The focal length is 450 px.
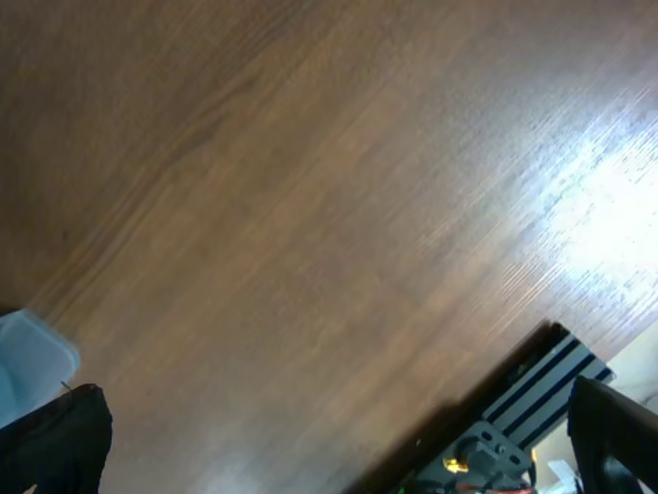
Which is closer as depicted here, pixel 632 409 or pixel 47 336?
pixel 632 409

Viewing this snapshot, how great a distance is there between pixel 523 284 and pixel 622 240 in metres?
0.087

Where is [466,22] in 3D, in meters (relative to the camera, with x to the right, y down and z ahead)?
(0.102, -0.167, 0.331)

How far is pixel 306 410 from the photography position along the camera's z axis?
1.336 ft

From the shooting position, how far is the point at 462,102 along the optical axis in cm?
34.5

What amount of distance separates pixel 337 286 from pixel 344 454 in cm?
16.5

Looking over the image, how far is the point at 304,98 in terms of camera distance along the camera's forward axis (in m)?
0.344

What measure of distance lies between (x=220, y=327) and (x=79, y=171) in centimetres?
17.2

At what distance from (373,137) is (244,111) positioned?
0.102 meters

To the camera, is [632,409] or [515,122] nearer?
[632,409]

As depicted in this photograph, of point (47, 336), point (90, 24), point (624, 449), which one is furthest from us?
point (47, 336)

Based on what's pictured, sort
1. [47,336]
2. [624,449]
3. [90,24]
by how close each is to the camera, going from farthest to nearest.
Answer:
[47,336], [90,24], [624,449]

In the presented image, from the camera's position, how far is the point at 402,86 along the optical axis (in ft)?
1.121

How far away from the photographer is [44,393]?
1.259 feet

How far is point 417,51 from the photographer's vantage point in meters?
0.336

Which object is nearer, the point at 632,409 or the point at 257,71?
the point at 632,409

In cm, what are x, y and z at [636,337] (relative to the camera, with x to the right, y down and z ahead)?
(26.7, 7.8, 39.0)

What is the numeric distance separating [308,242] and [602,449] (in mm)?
298

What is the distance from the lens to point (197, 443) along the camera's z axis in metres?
0.415

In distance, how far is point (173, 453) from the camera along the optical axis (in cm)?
41.8

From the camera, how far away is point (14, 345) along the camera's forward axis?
0.370 m

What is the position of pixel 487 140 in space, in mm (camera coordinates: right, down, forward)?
(124, -84, 351)

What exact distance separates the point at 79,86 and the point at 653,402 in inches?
23.40
